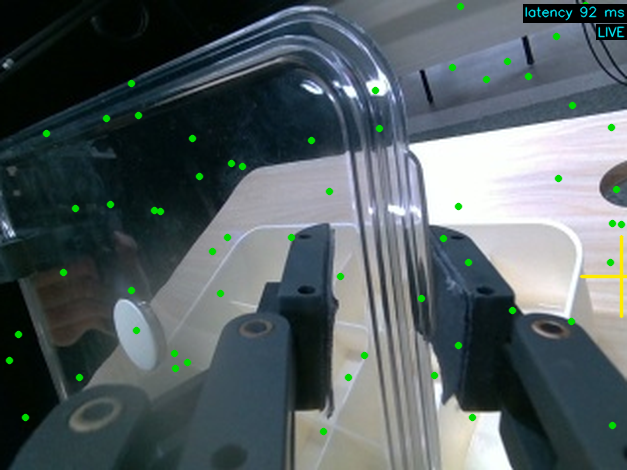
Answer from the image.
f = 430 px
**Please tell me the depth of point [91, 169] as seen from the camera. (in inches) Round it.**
roughly 9 inches

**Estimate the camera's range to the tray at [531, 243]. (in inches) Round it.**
roughly 9 inches

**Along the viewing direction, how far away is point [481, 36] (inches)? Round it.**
roughly 53 inches

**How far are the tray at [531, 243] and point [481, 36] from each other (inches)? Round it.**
roughly 54 inches

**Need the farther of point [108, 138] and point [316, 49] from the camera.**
point [108, 138]

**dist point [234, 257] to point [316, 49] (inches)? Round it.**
roughly 5 inches

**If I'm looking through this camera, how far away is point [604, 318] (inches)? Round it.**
roughly 9 inches

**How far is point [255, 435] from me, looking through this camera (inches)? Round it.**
roughly 2 inches

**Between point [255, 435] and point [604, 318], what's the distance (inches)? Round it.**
roughly 10 inches

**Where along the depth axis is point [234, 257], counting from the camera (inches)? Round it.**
roughly 8 inches

